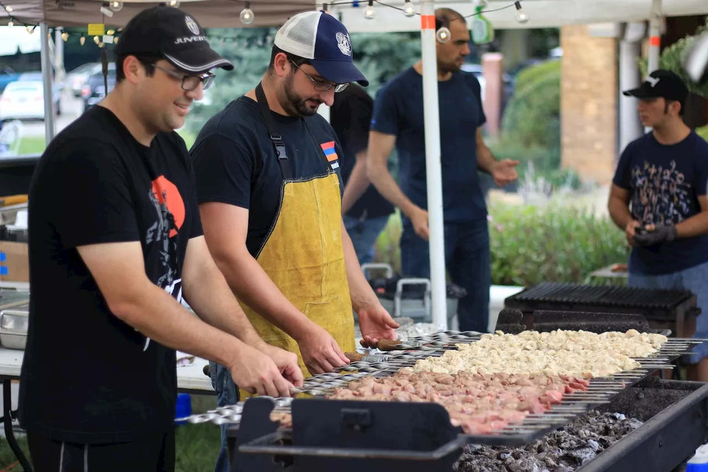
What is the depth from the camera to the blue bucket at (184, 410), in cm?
507.0
